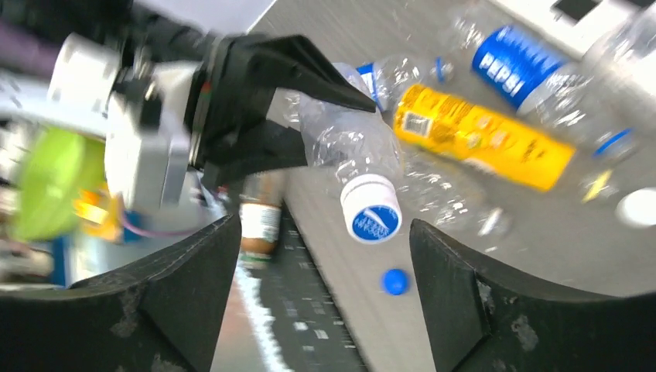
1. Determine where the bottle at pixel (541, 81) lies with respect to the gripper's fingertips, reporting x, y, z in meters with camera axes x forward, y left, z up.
(0.165, -0.204, 0.117)
